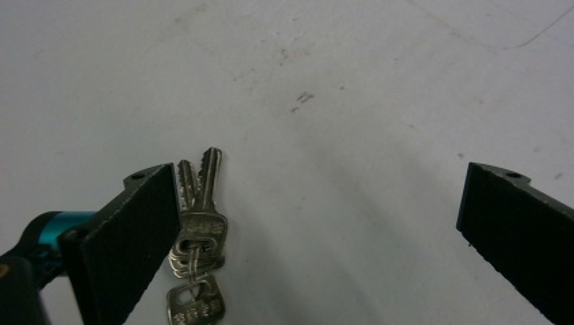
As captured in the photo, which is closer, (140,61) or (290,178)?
(290,178)

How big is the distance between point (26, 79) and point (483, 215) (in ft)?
0.776

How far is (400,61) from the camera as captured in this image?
0.168 metres

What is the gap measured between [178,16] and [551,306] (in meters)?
0.218

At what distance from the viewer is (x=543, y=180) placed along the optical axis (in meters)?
0.138

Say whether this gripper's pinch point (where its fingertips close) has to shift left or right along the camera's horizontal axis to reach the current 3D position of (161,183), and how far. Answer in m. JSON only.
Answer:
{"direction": "left", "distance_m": 0.044}

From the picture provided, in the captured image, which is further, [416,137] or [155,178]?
[416,137]

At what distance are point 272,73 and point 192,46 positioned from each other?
0.053 meters

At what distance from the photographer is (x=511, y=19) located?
6.98 inches

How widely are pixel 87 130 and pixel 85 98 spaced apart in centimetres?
2.2

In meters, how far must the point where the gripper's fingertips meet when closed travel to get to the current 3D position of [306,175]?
0.031

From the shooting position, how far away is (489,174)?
0.083 meters

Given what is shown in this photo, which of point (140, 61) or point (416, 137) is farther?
point (140, 61)

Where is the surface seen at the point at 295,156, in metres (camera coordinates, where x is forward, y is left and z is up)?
(0.148, -0.004, 0.003)

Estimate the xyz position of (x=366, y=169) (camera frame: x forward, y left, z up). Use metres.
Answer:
(0.144, -0.039, -0.004)

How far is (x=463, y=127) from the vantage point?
150 mm

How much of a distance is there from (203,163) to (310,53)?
3.51 inches

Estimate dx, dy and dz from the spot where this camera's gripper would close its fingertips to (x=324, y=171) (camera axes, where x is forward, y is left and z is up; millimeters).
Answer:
(32, -9, 2)

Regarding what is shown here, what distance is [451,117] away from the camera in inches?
6.02

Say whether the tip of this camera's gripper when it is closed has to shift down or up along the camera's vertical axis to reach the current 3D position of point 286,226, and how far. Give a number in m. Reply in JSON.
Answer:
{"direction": "down", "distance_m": 0.023}

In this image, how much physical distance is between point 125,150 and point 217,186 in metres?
0.054

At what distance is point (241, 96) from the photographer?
0.162 metres

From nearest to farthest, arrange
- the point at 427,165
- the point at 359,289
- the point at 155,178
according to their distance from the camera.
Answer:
1. the point at 155,178
2. the point at 359,289
3. the point at 427,165

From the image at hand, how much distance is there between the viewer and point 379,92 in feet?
0.526

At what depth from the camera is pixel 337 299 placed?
0.122 meters

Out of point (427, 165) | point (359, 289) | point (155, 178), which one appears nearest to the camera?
point (155, 178)

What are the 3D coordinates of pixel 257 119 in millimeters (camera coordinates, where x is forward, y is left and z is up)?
(156, 15, 22)
